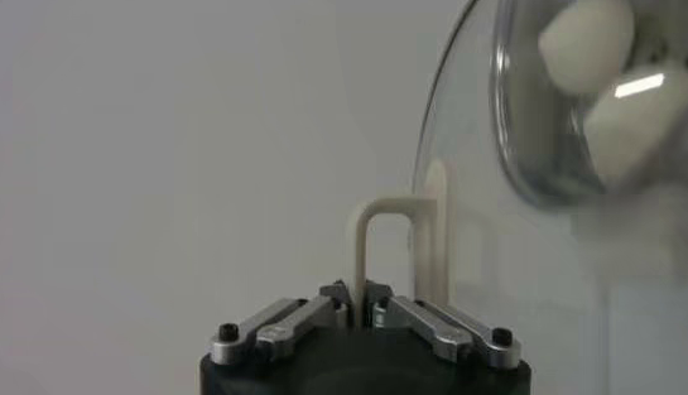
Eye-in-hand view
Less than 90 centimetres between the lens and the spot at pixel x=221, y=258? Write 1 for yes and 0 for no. 1
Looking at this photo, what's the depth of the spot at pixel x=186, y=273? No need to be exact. 56 centimetres.
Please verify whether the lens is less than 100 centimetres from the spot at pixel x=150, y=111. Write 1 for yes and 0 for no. 1
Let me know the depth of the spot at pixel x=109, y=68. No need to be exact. 57 centimetres.
